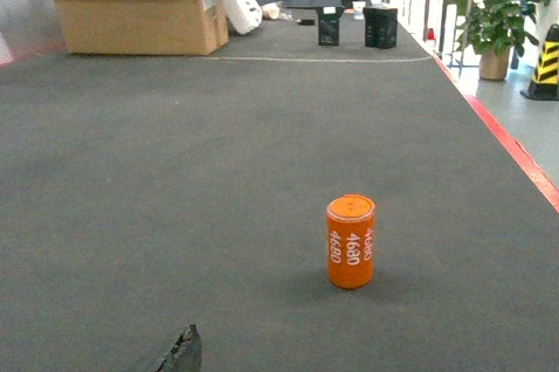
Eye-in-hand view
The side of the gripper that the orange cap at (351, 241) is on is the left.
For the fingertips to be even with the orange cap at (351, 241), the arm must advance 11.0 inches.
